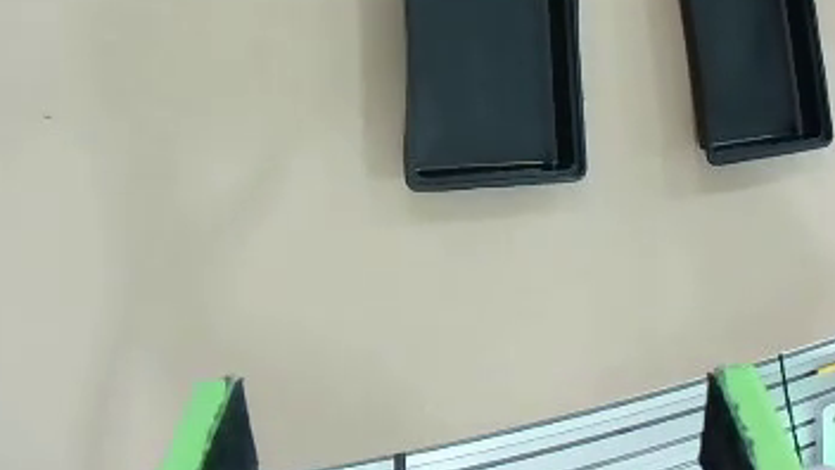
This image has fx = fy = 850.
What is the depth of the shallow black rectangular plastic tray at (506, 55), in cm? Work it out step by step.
Physical size ≈ 12.7 cm
Edge pixels: (408, 58), (576, 53)
Size in pixels = √((576 - 408)² + (58 - 53)²) = 168 px
Distance from the camera = focal length × physical size / size in pixels = 850 × 12.7 / 168 = 64.3 cm
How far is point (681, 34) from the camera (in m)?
0.700
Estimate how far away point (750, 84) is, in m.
0.722
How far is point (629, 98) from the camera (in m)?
0.682
